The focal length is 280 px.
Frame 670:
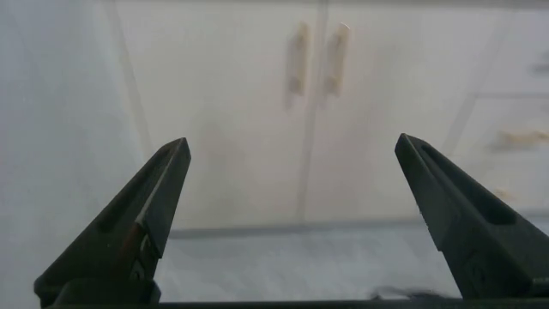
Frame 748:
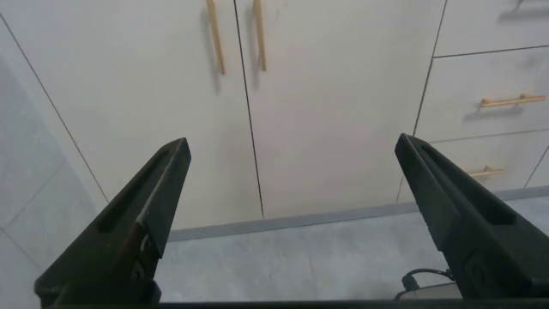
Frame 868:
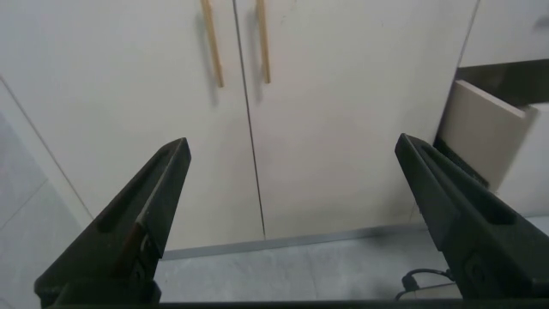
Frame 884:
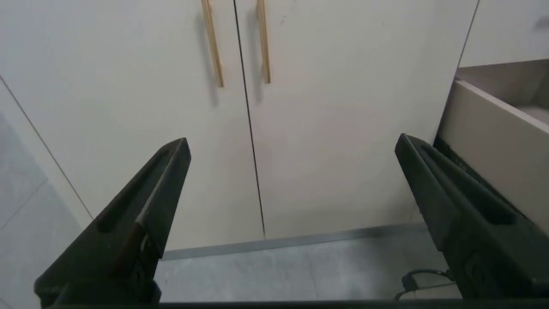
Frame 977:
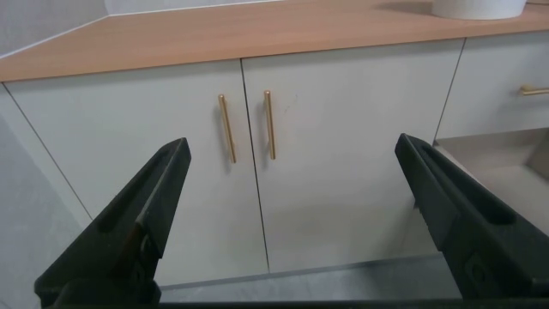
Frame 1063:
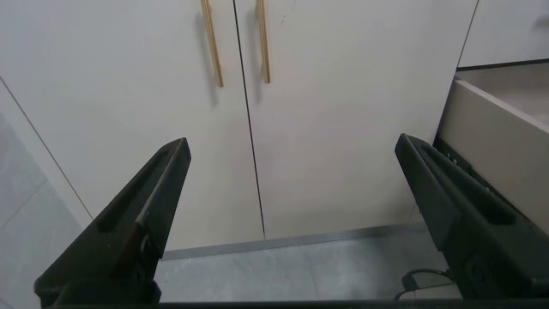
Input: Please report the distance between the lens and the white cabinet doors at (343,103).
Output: Approximately 56.9 cm
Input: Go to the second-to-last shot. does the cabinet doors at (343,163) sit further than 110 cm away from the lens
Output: No
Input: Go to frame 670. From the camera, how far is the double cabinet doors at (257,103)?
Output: Approximately 67.4 cm
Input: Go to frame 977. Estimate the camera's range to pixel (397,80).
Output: Approximately 54.5 cm
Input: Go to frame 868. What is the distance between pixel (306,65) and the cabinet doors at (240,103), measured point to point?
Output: Approximately 14.5 cm
